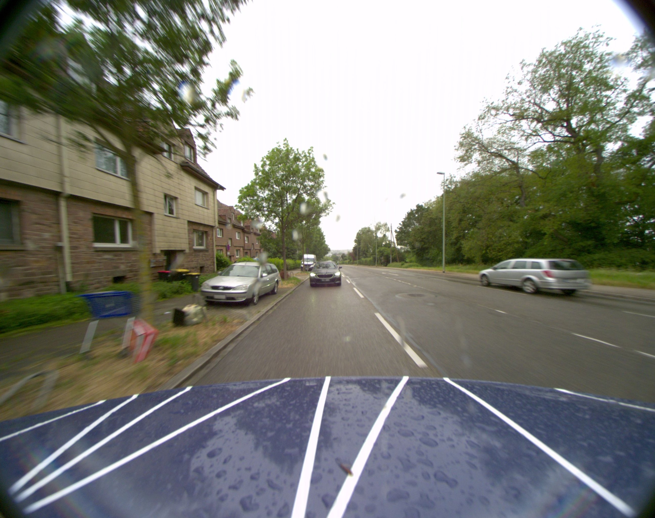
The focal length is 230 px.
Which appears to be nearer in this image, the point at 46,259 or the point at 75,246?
the point at 46,259

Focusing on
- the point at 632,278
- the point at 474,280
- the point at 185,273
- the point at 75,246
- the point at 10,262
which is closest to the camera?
the point at 10,262

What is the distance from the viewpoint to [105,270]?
27.7 feet

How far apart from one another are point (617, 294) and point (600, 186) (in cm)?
1591

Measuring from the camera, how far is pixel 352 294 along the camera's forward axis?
11101mm

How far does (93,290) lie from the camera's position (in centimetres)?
800

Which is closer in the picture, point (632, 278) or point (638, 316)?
point (638, 316)

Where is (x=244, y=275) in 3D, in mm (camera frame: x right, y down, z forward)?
(-3256, 544, 8857)

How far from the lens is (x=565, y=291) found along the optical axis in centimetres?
804

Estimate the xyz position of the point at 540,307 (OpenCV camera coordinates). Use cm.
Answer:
(694, 151, 753)

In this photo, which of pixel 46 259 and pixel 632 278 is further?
pixel 632 278

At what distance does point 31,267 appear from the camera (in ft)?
20.8

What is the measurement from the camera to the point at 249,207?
16.2m

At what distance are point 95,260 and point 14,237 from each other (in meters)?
2.06

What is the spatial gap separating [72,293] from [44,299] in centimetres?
59

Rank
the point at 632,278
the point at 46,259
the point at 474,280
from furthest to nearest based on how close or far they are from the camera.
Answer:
the point at 474,280 → the point at 632,278 → the point at 46,259

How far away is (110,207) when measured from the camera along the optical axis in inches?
336

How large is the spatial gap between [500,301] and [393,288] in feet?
16.9

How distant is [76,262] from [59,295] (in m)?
1.12

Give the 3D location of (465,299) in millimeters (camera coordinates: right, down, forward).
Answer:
(5451, 1510, 9160)

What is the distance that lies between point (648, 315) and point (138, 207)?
17.7 metres

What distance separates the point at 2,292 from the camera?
18.9ft

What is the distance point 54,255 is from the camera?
271 inches
